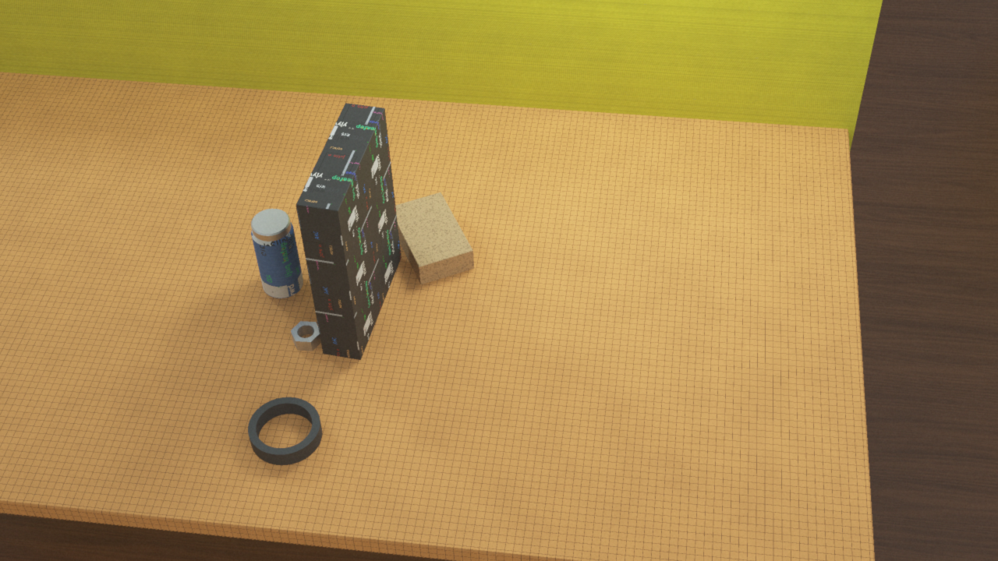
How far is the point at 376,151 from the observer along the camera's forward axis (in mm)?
1862

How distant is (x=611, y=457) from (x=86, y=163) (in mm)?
1035

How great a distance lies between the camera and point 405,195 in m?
2.18

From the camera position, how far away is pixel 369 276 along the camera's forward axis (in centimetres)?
191.9

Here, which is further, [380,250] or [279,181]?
[279,181]

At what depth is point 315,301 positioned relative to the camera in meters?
1.87

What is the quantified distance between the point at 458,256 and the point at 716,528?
0.57 m

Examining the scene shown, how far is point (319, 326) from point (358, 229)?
0.550 feet

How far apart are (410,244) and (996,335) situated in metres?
1.46

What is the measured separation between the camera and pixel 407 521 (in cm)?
175.4

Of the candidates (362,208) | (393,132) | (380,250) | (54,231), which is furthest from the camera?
(393,132)

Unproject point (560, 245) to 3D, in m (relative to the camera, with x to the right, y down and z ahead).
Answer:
(0.095, -0.053, 2.092)

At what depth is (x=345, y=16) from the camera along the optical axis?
7.335 feet

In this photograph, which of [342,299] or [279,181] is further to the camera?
[279,181]

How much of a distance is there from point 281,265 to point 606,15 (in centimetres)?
65.8

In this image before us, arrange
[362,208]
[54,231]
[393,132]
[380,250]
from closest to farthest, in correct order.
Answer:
[362,208]
[380,250]
[54,231]
[393,132]

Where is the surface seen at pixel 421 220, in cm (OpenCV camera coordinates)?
(-11.9, -9.3, 208.2)

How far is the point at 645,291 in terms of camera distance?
2.02 metres

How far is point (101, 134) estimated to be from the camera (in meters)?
2.30

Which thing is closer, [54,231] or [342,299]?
[342,299]

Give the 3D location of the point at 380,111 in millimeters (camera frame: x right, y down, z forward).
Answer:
(-163, -233, 1863)

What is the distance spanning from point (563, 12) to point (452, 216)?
384mm

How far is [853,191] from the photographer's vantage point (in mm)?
3190
